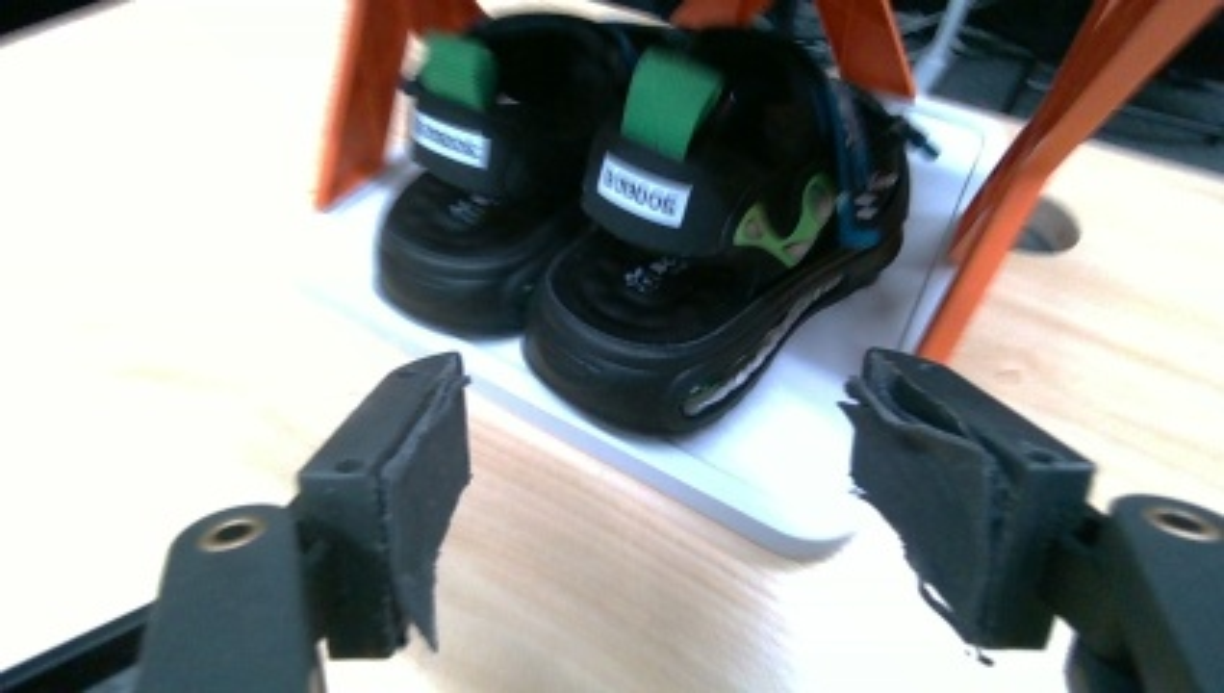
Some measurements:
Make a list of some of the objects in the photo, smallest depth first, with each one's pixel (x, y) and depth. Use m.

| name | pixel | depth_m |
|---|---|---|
| black sandal | [740, 192] | 0.155 |
| black sandal | [509, 111] | 0.190 |

